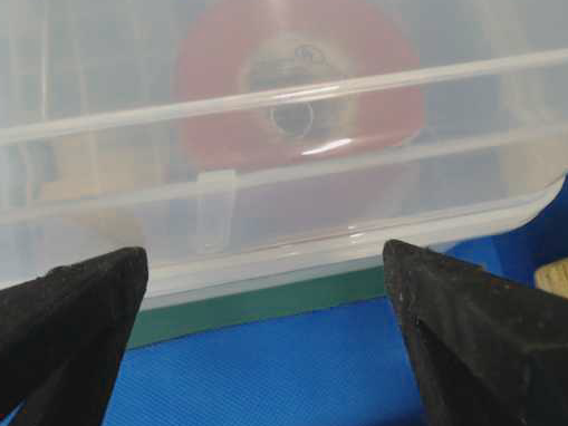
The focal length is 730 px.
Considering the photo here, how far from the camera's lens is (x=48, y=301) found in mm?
107

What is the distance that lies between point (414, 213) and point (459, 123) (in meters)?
0.051

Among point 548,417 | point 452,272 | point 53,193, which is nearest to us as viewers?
point 548,417

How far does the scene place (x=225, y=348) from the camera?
285 millimetres

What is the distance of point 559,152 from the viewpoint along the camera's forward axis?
196mm

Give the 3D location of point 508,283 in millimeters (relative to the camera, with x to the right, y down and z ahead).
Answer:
(36, 11, 116)

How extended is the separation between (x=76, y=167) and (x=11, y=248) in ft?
0.112

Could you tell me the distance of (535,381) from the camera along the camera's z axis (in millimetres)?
84

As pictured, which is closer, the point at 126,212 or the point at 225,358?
the point at 126,212

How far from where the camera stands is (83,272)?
0.124 metres

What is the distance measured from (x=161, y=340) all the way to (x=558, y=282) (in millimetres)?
155

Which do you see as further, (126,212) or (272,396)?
(272,396)

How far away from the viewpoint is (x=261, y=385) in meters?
0.281

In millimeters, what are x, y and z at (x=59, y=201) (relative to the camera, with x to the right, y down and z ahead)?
(-53, -3, 172)

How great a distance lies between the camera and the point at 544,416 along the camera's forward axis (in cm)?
8.2

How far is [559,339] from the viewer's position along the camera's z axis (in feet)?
0.297

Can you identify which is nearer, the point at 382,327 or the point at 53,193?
the point at 53,193

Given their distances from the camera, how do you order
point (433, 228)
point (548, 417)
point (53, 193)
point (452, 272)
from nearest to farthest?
point (548, 417) → point (452, 272) → point (53, 193) → point (433, 228)

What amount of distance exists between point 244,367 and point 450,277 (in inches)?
6.93

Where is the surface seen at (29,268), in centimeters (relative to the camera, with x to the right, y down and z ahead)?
(-7.2, 1.6, 20.3)

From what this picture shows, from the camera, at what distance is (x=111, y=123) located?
16.6cm

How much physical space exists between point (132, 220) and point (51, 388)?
71 mm

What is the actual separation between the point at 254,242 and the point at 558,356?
0.474ft
